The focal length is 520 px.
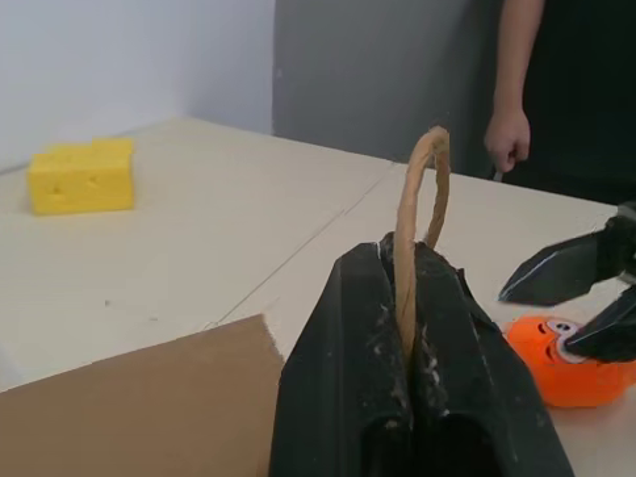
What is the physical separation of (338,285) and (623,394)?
0.351 meters

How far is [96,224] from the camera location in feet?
1.763

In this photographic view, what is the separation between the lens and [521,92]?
868 millimetres

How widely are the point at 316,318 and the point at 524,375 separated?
2.8 centimetres

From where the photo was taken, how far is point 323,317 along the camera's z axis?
0.071 m

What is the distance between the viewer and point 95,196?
1.800ft

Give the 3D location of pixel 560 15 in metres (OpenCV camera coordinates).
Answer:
(0.410, -0.379, 0.843)

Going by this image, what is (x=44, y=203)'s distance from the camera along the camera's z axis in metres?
0.543

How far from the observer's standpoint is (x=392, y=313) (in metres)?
0.068

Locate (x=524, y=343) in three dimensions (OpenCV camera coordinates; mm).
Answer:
(129, 66, 322)

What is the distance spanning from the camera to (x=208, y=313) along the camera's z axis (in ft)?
1.364

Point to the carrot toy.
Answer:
[574,363]

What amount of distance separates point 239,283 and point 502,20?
0.699 metres

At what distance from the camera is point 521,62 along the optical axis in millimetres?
862

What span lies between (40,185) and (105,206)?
65mm
